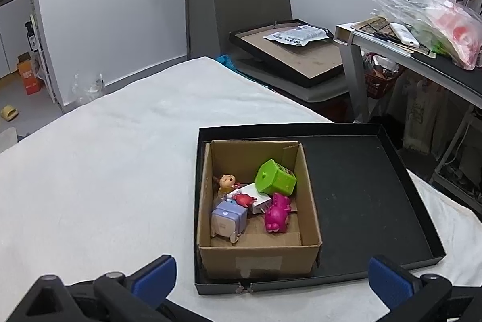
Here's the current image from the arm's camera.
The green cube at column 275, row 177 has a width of 7 cm.
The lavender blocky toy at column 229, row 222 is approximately 5 cm in width.
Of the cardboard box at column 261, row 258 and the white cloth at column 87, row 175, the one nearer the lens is the cardboard box.
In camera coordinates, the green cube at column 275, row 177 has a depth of 45 cm.
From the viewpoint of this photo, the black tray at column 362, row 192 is 53 cm away.
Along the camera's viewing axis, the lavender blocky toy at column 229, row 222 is 41 cm out.
